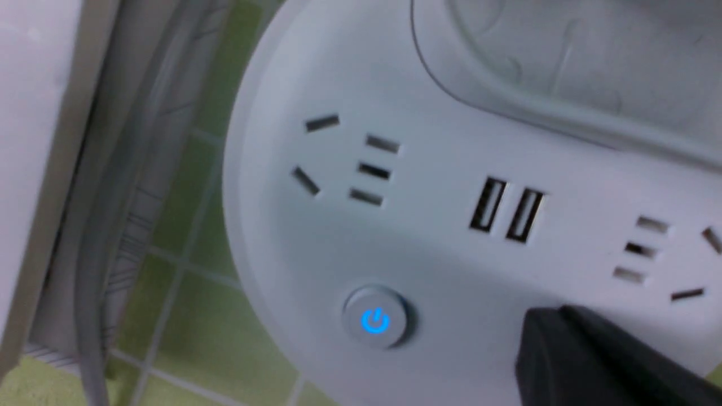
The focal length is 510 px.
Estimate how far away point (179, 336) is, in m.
0.159
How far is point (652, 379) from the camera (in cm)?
8.4
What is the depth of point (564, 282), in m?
0.114
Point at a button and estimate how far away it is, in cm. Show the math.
Position in the image: (374, 309)
Edges: (347, 300), (404, 331)
Span in pixels = sqrt((404 - 347)^2 + (331 - 300)^2) = 65 px
Real span ≈ 1.5 cm
Distance from the camera = focal length * real span / span in pixels = 510 * 1.5 / 65 = 11.8 cm
